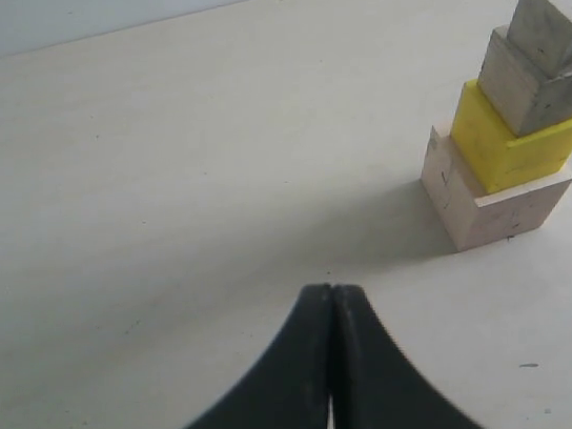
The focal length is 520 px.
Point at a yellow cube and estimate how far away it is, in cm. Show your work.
Location: (505, 161)
Edges: (452, 127), (565, 161)
Size in the image = sqrt((565 - 452)^2 + (161 - 127)^2) = 118 px
Physical size: about 8.2 cm
Distance = focal length * physical size / size in the image = 520 * 8.2 / 118 = 36.1 cm
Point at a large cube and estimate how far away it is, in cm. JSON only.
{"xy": [476, 219], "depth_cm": 38.6}
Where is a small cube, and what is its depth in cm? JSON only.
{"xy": [568, 9], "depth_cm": 25.8}
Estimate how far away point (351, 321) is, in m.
0.097
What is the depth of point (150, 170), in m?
0.493
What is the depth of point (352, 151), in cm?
49.8
